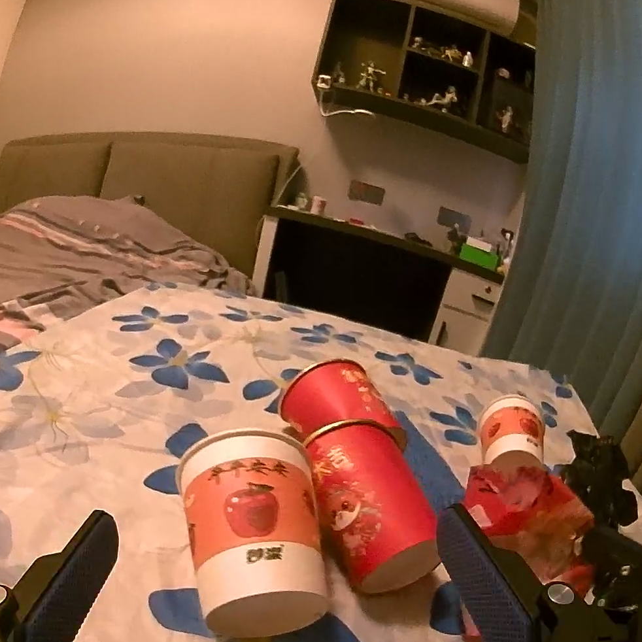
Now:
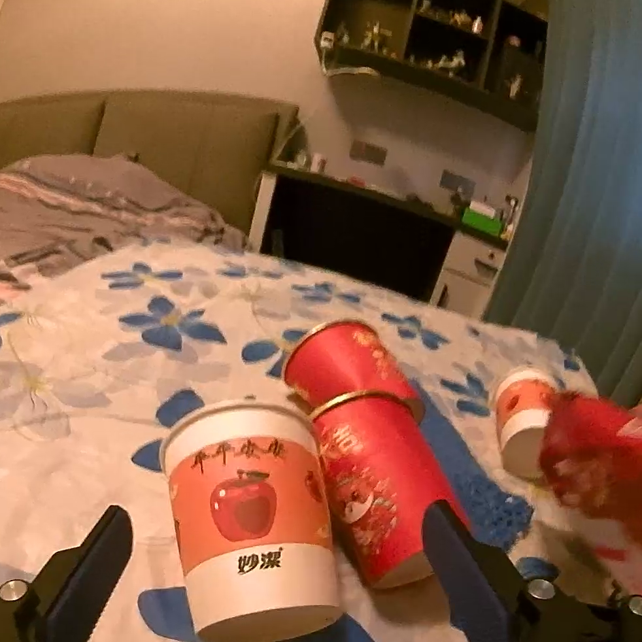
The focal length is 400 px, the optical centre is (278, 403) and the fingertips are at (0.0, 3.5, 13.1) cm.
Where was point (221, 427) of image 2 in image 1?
[232, 449]
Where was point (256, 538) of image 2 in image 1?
[262, 536]
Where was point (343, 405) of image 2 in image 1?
[332, 432]
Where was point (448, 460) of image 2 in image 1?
[432, 484]
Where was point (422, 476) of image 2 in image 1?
[405, 492]
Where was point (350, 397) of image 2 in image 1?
[338, 425]
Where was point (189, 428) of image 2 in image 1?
[203, 450]
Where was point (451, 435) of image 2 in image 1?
[436, 462]
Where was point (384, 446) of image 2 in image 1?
[371, 465]
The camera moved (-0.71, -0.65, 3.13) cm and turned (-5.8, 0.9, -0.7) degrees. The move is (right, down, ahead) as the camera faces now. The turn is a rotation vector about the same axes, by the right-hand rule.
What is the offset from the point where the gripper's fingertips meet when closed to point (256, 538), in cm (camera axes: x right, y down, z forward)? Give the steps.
Same point in image 1: (262, 536)
Lens distortion: small
With the camera's turn undone = (262, 536) rotated by (5.8, -0.9, 0.7) degrees = (255, 492)
Parallax in y = 492 - 538 = -46 px
Pixels from centre = 492 - 403 = 89 px
Depth = (focal length * move down - pixels from centre * move ahead) / parallax = (400 * (-0.65) - 89 * 3.13) / (-46) = (-260 - 278.57) / (-46) = -538.57 / (-46) = 11.7 cm
Right of the camera ≈ -0.7 cm
Down from the camera ≈ 4.1 cm
From the fingertips = (right, down, depth) - fingertips = (-0.7, 4.1, 11.7) - (0.0, 3.5, 13.1) = (-0.7, 0.6, -1.4) cm
Is that point where the fingertips would close? yes
